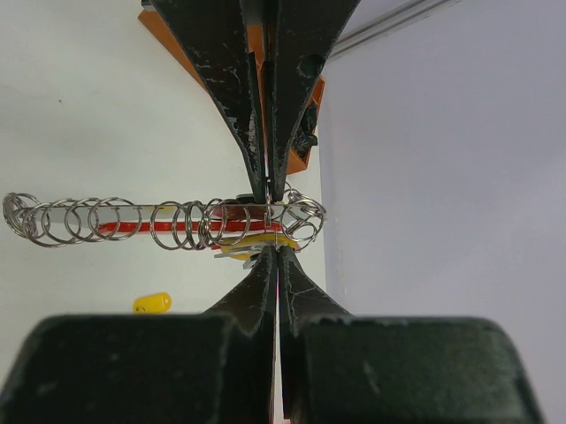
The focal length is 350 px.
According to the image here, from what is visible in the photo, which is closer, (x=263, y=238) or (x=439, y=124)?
(x=263, y=238)

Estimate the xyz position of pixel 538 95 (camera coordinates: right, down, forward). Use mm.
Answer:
(426, -196, 570)

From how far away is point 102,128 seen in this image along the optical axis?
1.243 ft

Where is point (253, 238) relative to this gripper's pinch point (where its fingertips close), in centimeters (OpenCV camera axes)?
(-1.2, -0.5, 0.9)

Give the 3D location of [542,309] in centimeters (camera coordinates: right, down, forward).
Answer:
(38.7, 14.4, 50.9)

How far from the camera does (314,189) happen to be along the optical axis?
2.418 ft

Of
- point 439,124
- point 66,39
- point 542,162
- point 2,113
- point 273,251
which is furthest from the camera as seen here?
point 439,124

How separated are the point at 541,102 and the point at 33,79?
2.336 feet

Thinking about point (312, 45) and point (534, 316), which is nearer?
point (312, 45)

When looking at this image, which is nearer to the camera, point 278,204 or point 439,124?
point 278,204

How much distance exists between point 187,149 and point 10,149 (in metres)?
0.204

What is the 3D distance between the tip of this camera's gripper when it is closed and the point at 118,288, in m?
0.280

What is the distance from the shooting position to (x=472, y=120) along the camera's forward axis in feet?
2.050

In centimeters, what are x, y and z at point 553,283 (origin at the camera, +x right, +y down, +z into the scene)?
(40.2, 10.6, 50.8)

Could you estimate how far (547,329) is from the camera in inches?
19.72

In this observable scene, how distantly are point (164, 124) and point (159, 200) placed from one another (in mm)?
104

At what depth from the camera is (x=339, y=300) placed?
27.80 inches

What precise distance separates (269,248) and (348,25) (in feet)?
2.594

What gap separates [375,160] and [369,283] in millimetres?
257

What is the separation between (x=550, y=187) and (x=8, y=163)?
701 mm

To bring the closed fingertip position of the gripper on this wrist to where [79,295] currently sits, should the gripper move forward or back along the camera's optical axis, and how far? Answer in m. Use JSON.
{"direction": "forward", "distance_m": 0.181}

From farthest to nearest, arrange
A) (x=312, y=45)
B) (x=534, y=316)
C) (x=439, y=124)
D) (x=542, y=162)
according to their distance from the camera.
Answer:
(x=439, y=124) → (x=542, y=162) → (x=534, y=316) → (x=312, y=45)

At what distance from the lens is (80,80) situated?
1.209ft

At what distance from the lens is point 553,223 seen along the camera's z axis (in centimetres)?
52.3

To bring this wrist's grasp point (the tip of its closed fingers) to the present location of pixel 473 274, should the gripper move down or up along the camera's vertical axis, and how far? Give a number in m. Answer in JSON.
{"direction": "down", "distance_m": 0.086}

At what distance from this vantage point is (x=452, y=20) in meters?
0.686

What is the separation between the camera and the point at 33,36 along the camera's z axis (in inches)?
13.31
